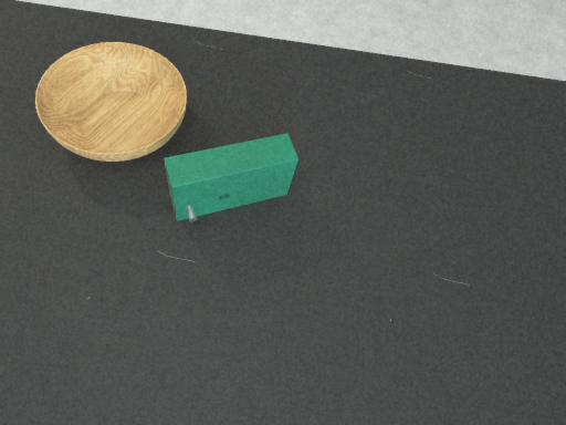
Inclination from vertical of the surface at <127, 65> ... 40°
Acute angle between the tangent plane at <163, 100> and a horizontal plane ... 34°
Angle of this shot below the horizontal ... 62°
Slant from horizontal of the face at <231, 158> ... 0°
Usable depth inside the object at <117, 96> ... 4.0 centimetres
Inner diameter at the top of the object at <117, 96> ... 13.9 centimetres
